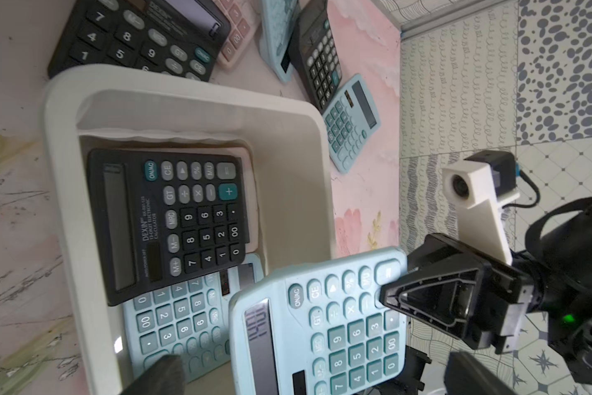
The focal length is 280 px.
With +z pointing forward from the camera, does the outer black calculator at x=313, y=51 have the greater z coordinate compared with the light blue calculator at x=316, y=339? yes
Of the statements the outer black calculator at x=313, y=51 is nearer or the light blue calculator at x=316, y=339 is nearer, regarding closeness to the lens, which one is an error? the outer black calculator is nearer
